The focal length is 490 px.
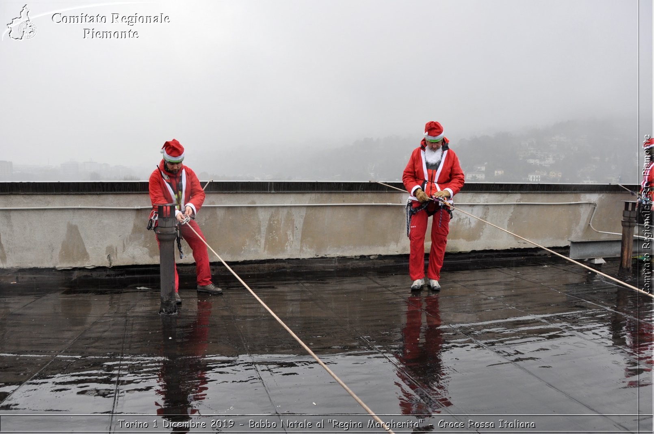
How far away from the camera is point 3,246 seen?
5.45 m

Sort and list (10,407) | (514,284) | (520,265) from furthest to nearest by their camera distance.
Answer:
(520,265), (514,284), (10,407)

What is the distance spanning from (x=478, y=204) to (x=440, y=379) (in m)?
4.26

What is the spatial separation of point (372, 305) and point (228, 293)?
5.02ft

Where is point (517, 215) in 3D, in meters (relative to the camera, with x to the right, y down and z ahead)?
(2.82, -0.02, 7.29)

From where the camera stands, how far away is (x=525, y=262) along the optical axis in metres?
7.12

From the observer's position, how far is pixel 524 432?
262 cm

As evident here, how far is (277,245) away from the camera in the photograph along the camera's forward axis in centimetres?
626

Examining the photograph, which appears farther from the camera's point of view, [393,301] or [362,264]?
[362,264]

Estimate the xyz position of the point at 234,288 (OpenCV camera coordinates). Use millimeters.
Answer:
(-1018, 789, 5398)

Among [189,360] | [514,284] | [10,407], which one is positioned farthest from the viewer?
[514,284]

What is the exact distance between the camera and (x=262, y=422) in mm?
2650

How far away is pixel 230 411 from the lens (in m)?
2.74

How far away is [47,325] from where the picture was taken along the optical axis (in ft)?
13.6

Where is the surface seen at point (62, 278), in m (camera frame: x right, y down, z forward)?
(-3.00, 0.70, 5.59)

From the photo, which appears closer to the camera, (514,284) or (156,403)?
(156,403)

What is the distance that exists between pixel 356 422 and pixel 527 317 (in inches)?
102

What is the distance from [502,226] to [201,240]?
14.4ft

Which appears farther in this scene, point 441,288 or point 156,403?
point 441,288

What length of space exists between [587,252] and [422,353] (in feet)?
16.5

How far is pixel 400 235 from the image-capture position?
6.75 meters

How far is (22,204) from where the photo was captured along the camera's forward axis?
17.9ft

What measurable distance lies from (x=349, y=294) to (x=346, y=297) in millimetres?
137
